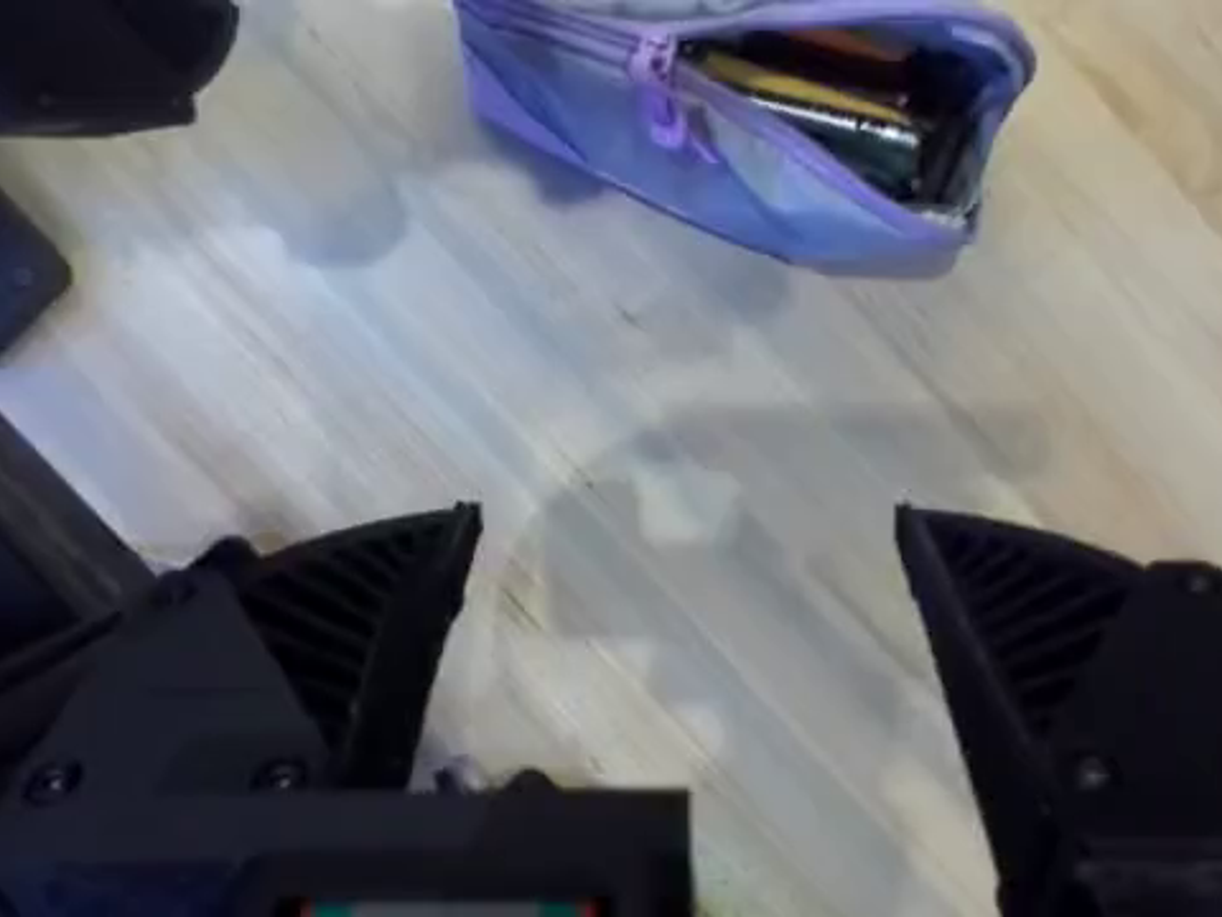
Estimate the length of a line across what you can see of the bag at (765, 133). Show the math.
Real size ≈ 19.2 cm
Edge pixels: (512, 133), (994, 133)
Size in the image = 994 − 512 = 482 px
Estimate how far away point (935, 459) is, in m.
0.411
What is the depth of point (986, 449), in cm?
41.0
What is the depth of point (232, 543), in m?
0.416
